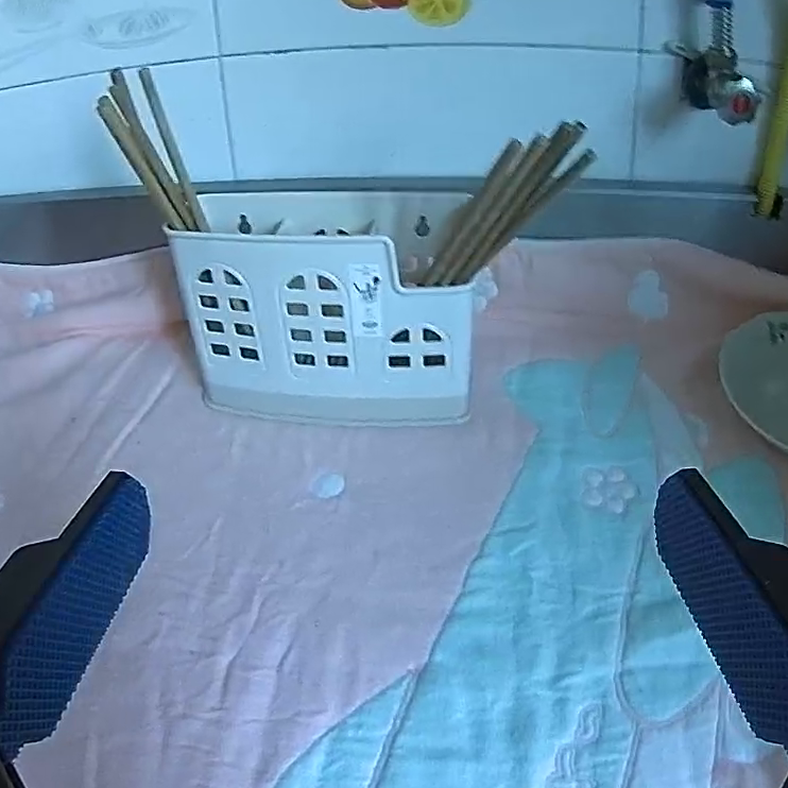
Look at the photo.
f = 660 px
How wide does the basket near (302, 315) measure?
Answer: About 18.9 cm.
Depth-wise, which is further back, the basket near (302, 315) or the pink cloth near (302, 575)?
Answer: The basket is the farther one.
